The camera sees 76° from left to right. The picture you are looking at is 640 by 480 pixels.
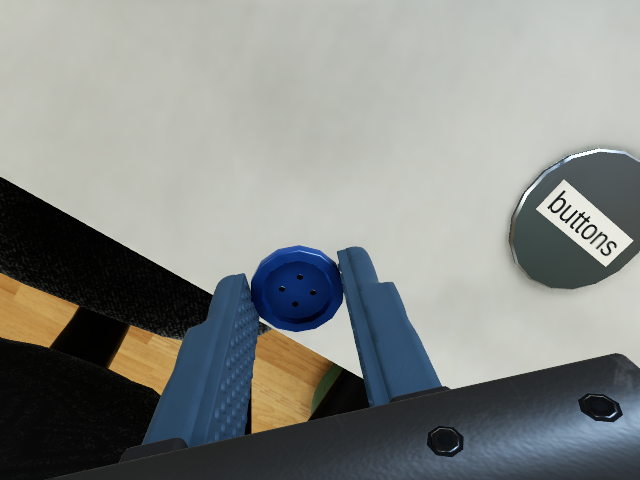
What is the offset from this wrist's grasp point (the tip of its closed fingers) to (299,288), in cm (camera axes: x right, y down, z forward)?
(0.1, 0.1, -0.3)

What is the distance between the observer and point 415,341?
9.3 centimetres

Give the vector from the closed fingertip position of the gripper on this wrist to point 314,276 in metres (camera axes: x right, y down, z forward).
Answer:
(0.006, -0.003, -0.005)

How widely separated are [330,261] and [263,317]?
0.106 ft

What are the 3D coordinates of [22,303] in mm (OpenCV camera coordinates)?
(-771, 165, 1067)

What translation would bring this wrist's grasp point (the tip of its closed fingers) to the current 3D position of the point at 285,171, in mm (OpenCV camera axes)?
(-7, -48, 36)

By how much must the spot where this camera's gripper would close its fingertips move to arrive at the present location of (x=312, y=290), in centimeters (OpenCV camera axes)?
(0.6, 0.2, -0.3)

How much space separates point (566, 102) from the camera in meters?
0.184

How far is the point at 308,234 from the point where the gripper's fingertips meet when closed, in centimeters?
5.3

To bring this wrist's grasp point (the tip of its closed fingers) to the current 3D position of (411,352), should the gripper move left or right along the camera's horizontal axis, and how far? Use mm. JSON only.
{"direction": "right", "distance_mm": 28}

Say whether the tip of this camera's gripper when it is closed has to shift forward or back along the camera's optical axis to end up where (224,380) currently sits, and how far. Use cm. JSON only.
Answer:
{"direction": "back", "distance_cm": 5.1}

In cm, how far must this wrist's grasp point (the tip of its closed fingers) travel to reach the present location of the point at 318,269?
1.1

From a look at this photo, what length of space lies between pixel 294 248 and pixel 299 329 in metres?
0.032

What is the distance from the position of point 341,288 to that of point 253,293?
31 mm

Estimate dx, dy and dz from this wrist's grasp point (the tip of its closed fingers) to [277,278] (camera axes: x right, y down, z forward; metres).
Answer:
(-0.007, -0.003, -0.005)

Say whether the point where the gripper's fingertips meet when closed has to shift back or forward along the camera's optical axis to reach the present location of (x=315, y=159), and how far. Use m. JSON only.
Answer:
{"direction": "forward", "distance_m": 0.035}

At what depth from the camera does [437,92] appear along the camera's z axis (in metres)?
0.179

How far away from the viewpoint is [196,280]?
0.206 meters

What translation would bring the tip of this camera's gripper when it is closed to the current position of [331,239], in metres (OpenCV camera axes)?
(0.014, -0.017, 0.051)

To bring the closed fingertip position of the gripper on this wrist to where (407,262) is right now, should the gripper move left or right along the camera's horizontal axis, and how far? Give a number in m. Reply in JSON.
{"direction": "right", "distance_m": 0.053}
